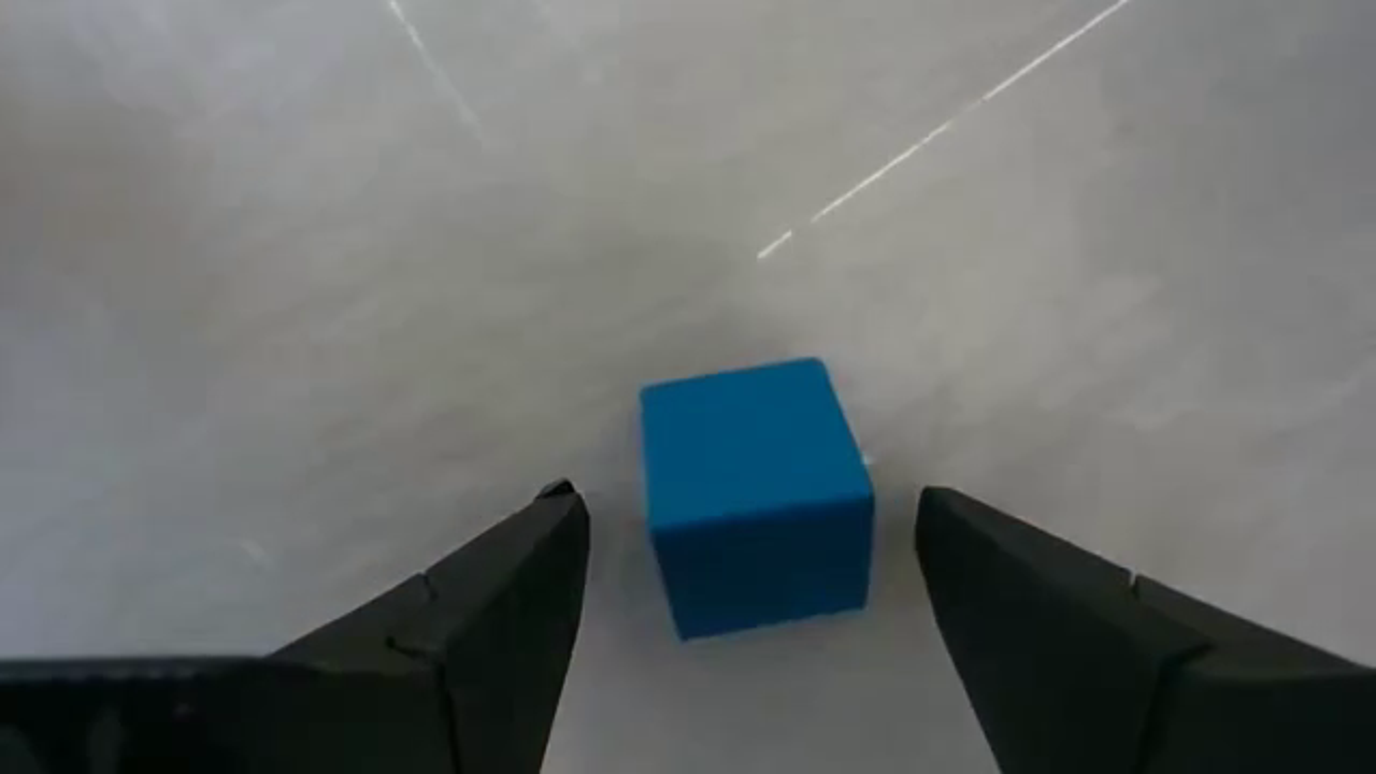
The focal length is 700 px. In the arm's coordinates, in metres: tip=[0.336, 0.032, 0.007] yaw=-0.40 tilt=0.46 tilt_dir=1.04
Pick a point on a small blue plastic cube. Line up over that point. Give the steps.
Small blue plastic cube: at (755, 495)
Spot straight below the gripper: (758, 514)
Error right in the image ≈ -0.002 m
Error up in the image ≈ 0.004 m
Image right, in the arm's axes = (cos(yaw), sin(yaw)) = (cos(-0.40), sin(-0.40)) = (0.921, -0.389)
Image up, in the arm's axes = (-sin(yaw), cos(yaw)) = (0.389, 0.921)
Move = error right · image right + error up · image up = -0.002 · (0.921, -0.389) + 0.004 · (0.389, 0.921) = (0.000, 0.004) m
New position = tip + move = (0.336, 0.032) + (0.000, 0.004) = (0.336, 0.036) m
Length of the move = √(0.000² + 0.004²) = 0.004 m
Lined up before moving (within 0.02 m)? 0.004 < 0.02, so yes
